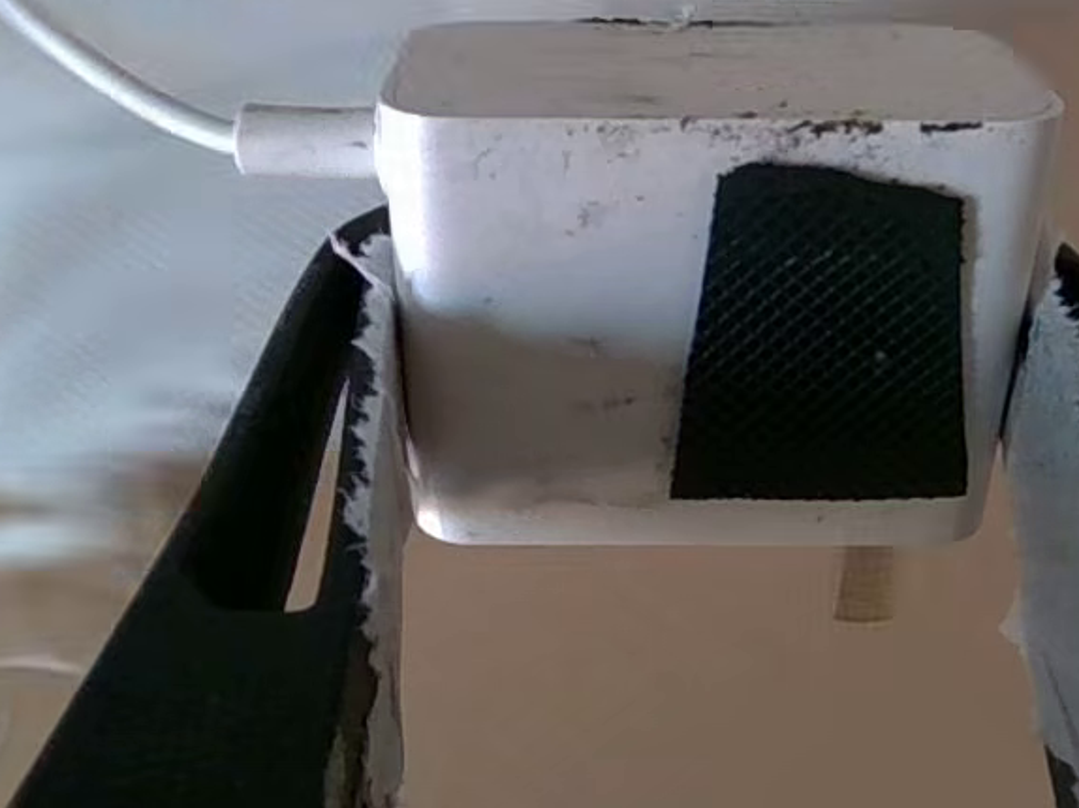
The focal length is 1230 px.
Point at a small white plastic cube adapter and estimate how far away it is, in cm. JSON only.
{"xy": [562, 128], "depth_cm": 10.7}
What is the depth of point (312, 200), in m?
0.465
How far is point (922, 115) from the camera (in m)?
0.107
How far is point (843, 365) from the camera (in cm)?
11.3
